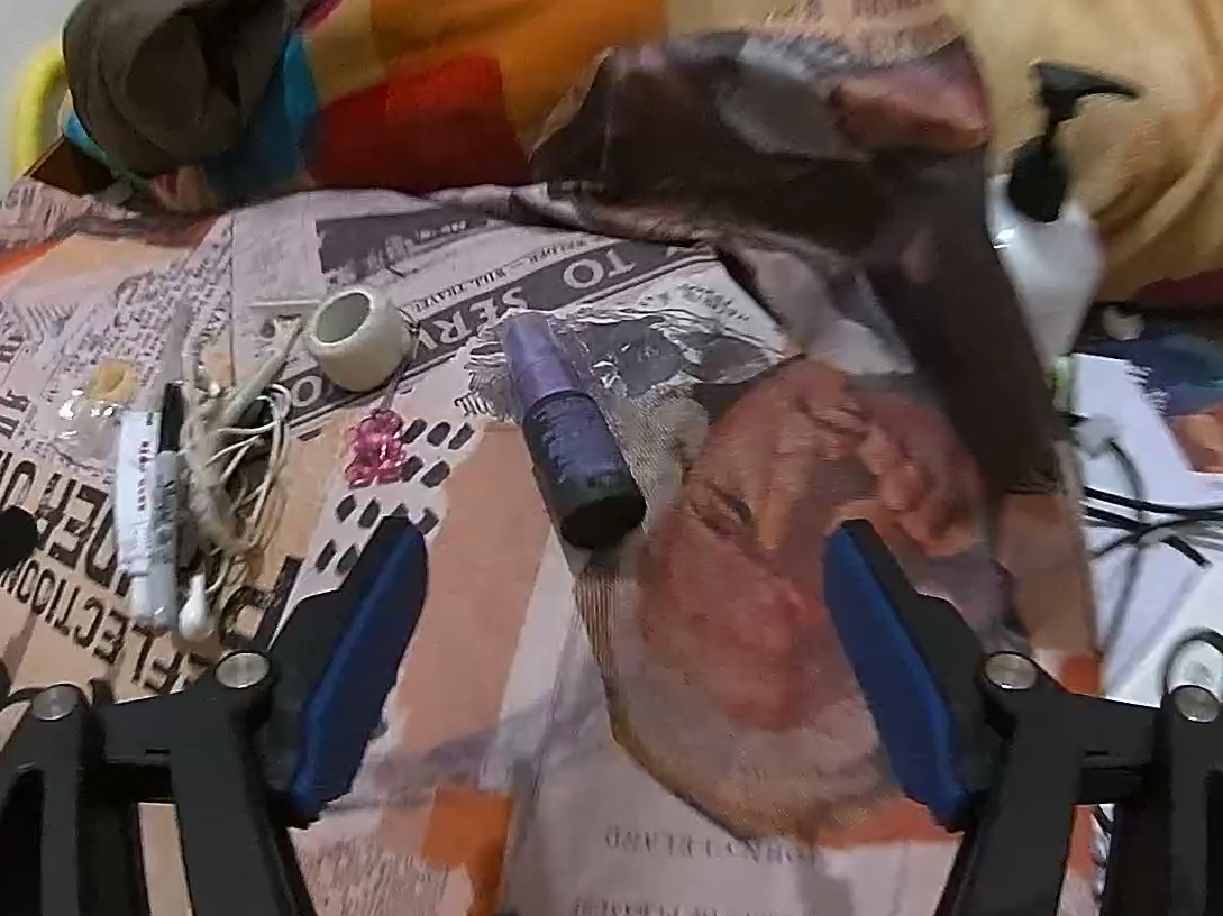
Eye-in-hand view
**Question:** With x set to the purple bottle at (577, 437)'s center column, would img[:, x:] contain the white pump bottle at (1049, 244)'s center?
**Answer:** yes

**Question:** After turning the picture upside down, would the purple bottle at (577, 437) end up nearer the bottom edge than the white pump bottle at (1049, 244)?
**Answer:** no

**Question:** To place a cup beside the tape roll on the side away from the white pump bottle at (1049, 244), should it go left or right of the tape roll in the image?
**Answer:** left

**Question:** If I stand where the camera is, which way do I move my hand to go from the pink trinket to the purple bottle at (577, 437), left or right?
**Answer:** right

